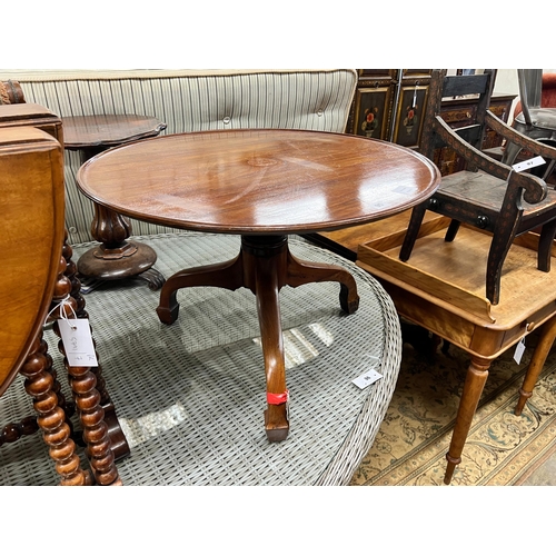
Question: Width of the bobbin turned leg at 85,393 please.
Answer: Around 0.04 m.

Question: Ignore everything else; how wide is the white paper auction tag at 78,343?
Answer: Around 0.05 m.

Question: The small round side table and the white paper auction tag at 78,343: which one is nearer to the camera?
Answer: The white paper auction tag.

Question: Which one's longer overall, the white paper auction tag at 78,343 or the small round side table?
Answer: The small round side table.

